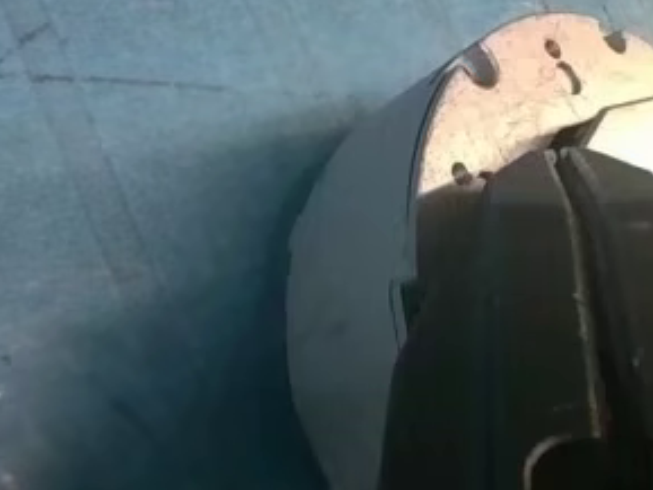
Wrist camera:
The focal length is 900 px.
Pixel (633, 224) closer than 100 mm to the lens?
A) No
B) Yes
B)
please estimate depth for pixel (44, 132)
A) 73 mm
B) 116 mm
B)
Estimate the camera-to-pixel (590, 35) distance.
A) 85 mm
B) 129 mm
B)
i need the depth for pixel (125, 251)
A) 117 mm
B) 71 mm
A)
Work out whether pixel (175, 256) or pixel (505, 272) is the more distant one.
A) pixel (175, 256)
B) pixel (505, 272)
A)
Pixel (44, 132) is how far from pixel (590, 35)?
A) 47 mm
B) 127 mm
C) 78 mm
C)
